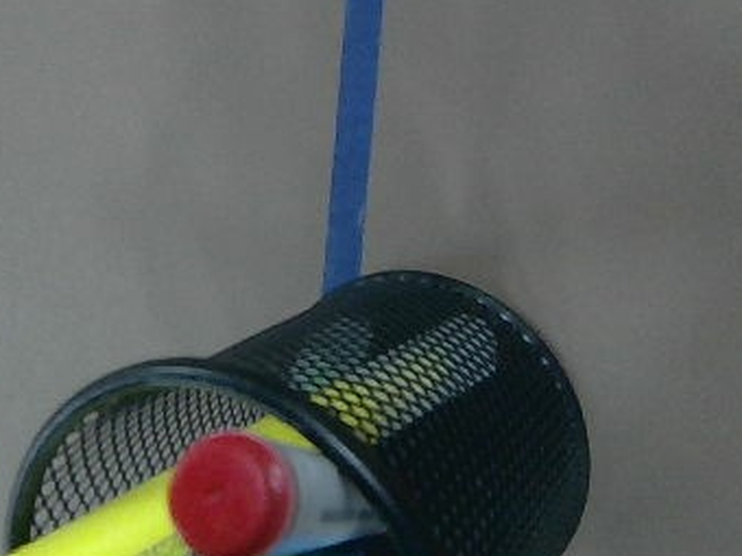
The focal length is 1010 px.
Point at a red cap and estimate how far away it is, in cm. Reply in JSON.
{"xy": [230, 487], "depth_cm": 15.3}
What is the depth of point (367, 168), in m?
0.252
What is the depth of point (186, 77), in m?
0.275
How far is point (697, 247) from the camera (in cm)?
21.9
